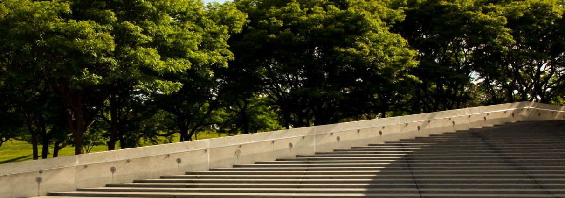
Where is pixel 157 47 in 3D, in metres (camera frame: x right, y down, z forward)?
(-4.63, -1.91, 21.31)

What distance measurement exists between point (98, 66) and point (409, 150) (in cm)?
1198

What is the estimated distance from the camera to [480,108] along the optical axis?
1187 inches

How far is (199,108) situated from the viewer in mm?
33231

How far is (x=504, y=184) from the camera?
57.0 feet

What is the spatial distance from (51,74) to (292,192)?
9306mm

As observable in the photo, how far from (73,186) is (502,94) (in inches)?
1251

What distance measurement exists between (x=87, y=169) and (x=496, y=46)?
23.5 m

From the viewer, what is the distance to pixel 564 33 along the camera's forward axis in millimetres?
34956

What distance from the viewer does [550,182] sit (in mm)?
17520

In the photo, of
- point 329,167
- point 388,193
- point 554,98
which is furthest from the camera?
point 554,98

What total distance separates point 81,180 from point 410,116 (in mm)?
14722

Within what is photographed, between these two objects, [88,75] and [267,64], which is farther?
[267,64]

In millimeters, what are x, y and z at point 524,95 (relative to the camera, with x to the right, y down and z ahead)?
(14810, -276, 38154)

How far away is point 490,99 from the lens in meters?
42.8

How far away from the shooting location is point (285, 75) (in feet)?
105

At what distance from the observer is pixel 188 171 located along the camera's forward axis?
20.1m

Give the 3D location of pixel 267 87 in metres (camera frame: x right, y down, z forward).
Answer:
(-0.87, -0.64, 32.53)

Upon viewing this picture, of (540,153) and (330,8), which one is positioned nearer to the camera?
(540,153)

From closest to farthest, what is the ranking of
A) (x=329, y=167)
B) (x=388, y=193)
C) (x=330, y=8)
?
(x=388, y=193) → (x=329, y=167) → (x=330, y=8)

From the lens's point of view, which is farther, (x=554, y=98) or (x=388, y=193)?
(x=554, y=98)

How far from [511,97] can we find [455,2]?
8194 mm

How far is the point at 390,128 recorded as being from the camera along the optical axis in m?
25.4
